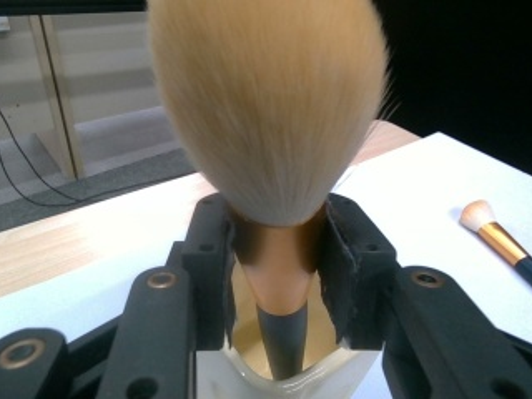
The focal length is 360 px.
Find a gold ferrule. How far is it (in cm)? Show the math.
Location: (275, 250)
Endpoints: (242, 265), (316, 260)
Size in the image = sqrt((316 - 242)**2 + (265 - 260)**2) = 74 px
Actual size ~ 2.0 cm
Depth = focal length * actual size / size in the image = 360 * 2.0 / 74 = 9.7 cm
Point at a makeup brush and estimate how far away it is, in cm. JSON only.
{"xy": [477, 220], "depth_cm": 36.4}
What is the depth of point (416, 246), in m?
0.34
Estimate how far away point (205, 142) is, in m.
0.07
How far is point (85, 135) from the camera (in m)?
1.39
